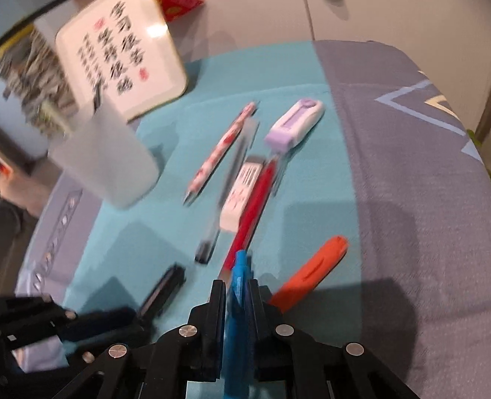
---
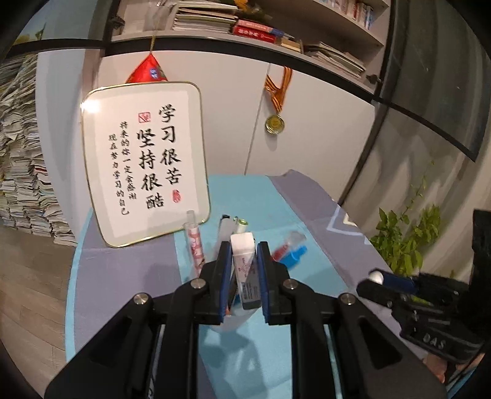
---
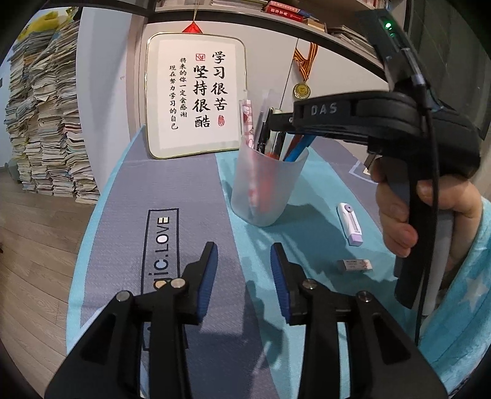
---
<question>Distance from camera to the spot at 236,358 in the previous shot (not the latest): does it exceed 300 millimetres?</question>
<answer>no</answer>
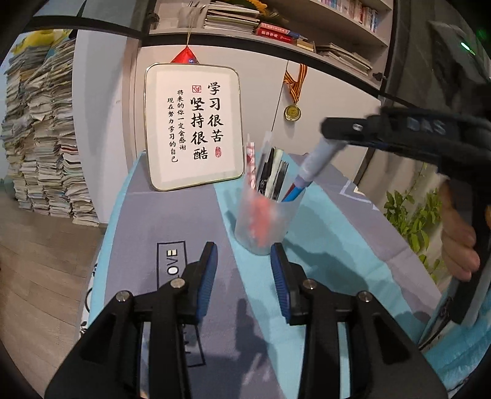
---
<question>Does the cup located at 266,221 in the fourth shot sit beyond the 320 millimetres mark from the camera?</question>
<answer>no</answer>
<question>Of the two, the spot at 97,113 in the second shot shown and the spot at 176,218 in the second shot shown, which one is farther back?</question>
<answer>the spot at 176,218 in the second shot shown</answer>
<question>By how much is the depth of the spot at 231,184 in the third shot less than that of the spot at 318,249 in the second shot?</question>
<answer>49 millimetres</answer>
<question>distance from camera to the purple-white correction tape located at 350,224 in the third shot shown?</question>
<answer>roughly 242 millimetres</answer>
